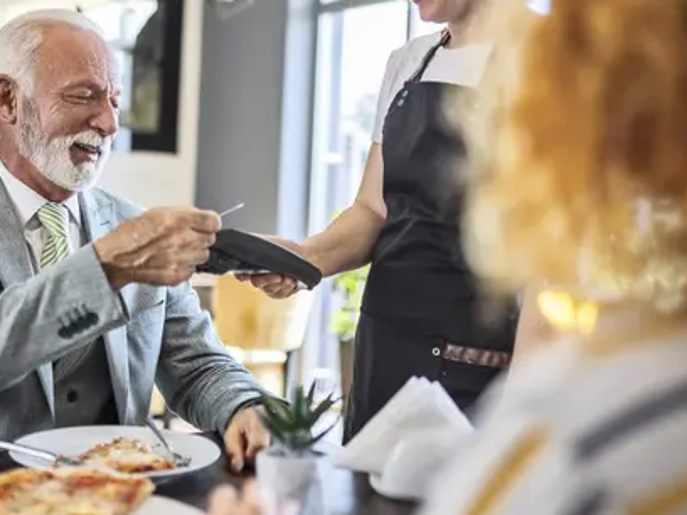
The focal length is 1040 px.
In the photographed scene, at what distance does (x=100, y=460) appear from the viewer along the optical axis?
1376 millimetres

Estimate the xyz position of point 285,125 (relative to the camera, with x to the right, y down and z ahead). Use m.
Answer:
(-0.33, -0.75, 5.90)

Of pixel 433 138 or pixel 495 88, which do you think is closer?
pixel 495 88

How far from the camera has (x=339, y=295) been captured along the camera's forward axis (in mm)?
5870

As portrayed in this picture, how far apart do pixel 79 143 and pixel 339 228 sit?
57 centimetres

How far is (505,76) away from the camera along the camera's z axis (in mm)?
668

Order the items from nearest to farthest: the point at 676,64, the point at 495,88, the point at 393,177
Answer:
the point at 676,64 < the point at 495,88 < the point at 393,177

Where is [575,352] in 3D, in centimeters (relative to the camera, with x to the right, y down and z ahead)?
(13, 5, 58)

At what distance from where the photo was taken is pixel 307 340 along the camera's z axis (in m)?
5.90

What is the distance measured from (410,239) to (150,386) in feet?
1.86

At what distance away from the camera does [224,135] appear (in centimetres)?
632

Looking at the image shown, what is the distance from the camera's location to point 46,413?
1.69 m

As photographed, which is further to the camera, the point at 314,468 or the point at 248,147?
the point at 248,147

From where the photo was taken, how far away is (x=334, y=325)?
5.20m

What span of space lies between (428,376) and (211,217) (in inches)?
22.0

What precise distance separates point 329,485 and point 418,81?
0.99m

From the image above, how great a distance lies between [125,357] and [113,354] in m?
0.03

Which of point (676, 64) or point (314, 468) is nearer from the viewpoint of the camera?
point (676, 64)

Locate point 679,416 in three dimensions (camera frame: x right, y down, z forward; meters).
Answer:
(0.16, 0.08, 0.51)

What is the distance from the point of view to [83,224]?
78.6 inches

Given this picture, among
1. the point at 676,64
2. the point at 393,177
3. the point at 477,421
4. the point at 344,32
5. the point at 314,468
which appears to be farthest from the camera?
the point at 344,32

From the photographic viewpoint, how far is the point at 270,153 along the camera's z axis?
5990mm

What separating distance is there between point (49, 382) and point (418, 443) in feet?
2.33
